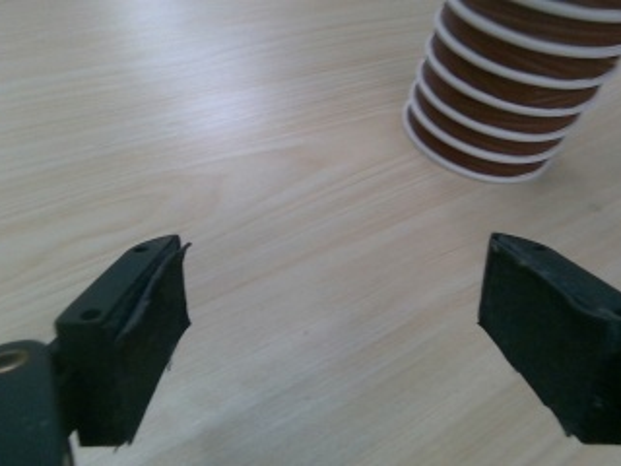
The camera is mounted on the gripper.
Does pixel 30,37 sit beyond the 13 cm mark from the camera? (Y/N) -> Y.
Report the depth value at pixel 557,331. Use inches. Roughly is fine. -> ~3 in.
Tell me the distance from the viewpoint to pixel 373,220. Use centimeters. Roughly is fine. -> ~20 cm.
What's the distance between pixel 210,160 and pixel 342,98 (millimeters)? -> ~99 mm.
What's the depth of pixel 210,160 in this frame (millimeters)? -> ~212 mm.
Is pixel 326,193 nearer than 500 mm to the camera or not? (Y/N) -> Y.
